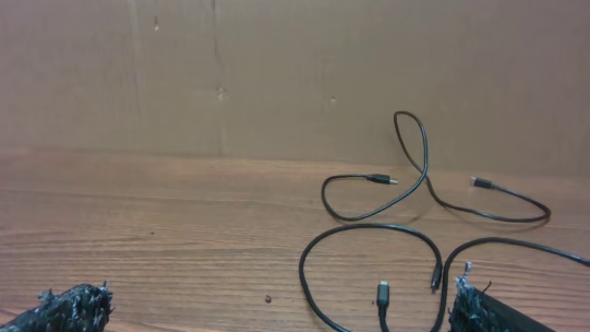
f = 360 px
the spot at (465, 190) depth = 0.55 m
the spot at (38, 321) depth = 0.07 m
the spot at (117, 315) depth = 0.31 m
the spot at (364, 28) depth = 0.55 m
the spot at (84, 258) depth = 0.38 m
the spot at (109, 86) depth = 0.61 m
